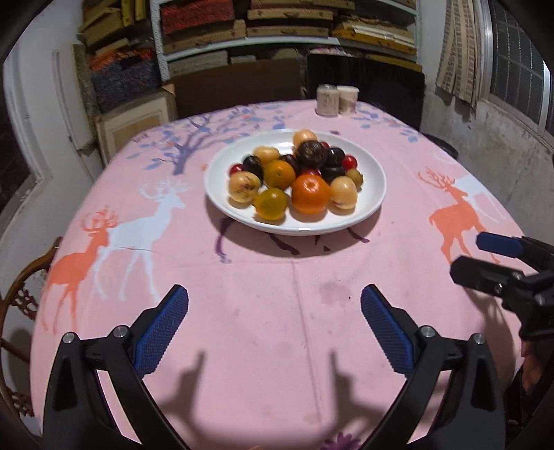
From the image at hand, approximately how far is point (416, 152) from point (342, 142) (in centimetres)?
20.9

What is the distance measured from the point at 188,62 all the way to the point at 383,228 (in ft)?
4.911

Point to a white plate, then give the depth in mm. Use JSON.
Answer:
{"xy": [375, 187], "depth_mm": 266}

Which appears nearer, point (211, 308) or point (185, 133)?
point (211, 308)

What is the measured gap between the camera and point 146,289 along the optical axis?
0.645 ft

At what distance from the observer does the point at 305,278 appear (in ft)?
0.680

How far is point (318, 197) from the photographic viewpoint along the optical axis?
9.22 inches

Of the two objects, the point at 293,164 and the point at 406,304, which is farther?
the point at 293,164

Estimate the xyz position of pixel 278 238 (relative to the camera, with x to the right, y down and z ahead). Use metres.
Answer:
(0.006, 0.012, 0.243)

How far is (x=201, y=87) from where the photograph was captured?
3.591 ft

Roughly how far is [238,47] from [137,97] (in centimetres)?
76.4

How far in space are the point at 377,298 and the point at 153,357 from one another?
0.347 feet

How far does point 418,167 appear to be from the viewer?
13.54 inches

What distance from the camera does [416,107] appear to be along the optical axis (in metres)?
1.232

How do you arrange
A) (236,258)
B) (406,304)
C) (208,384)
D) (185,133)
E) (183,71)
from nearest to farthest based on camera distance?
(208,384) → (406,304) → (236,258) → (185,133) → (183,71)

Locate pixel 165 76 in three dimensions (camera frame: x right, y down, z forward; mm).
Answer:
(-720, -1012, 1011)

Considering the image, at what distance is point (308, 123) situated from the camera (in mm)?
503

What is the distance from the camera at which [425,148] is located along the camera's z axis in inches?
15.49
